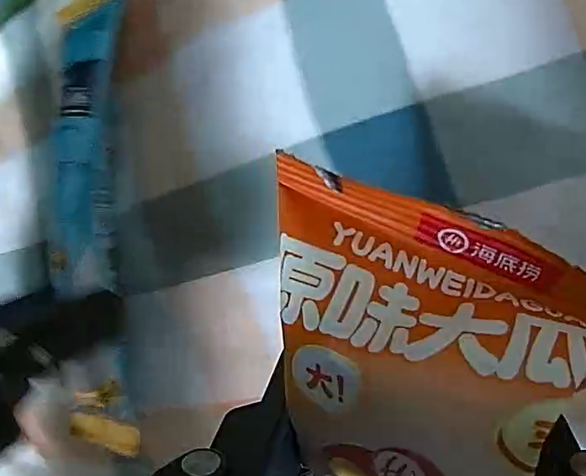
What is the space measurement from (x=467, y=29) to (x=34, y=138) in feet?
0.605

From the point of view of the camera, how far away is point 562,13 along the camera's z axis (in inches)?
4.70

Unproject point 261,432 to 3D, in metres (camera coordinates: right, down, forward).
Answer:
(-0.006, 0.034, 0.087)

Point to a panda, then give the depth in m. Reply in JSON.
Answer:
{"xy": [447, 325], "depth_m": 0.074}

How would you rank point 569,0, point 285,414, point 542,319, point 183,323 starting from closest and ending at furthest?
1. point 542,319
2. point 285,414
3. point 569,0
4. point 183,323

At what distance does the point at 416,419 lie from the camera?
0.255 ft

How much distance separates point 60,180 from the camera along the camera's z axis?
0.616 ft

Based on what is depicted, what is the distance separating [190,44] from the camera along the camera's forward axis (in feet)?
0.561

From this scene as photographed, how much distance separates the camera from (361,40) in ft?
0.480

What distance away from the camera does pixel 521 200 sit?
0.135 meters

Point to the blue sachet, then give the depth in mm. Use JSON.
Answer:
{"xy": [86, 132], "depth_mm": 181}

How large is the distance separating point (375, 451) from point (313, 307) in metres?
0.027

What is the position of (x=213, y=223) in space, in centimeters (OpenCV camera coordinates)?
(-2.8, -0.5, 18.0)

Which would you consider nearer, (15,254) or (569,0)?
(569,0)

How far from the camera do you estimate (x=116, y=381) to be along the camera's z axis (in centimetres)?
20.8

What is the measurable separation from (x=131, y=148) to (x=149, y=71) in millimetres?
30

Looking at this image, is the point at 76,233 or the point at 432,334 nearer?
the point at 432,334

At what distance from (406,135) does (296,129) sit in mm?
35

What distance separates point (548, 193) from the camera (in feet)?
0.431
